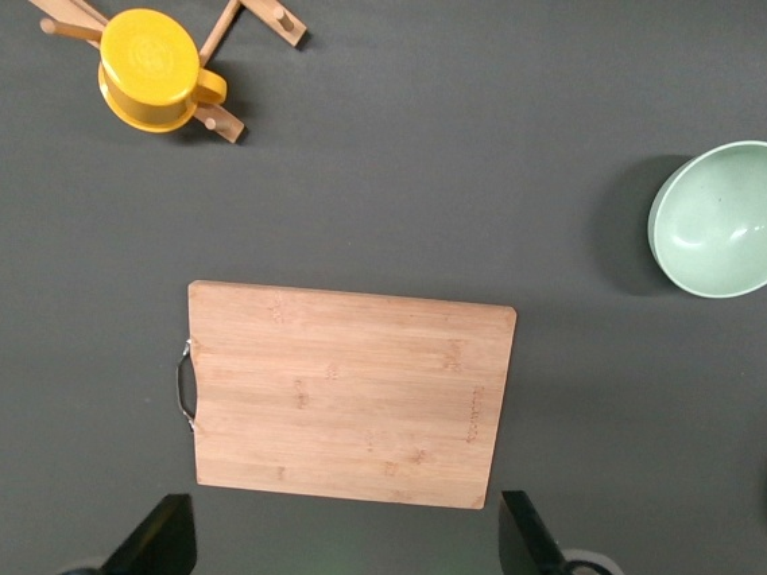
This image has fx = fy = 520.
(1) I'd like to know the width of the cutting board.
(A) 32.5 centimetres
(B) 53.5 centimetres
Solution: A
(2) Range to the cutting board?
(A) 55.7 centimetres
(B) 34.2 centimetres
Solution: A
